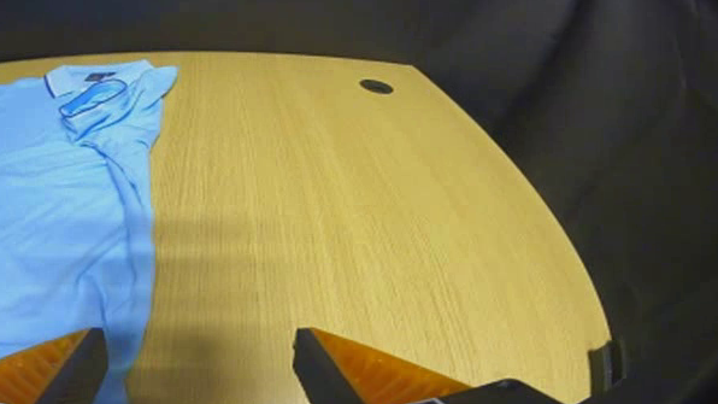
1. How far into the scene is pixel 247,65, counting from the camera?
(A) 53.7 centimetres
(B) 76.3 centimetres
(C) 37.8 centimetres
(A) 53.7 centimetres
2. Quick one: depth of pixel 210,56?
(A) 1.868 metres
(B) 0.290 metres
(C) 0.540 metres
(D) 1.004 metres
(C) 0.540 metres
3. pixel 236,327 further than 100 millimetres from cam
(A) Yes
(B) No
(A) Yes
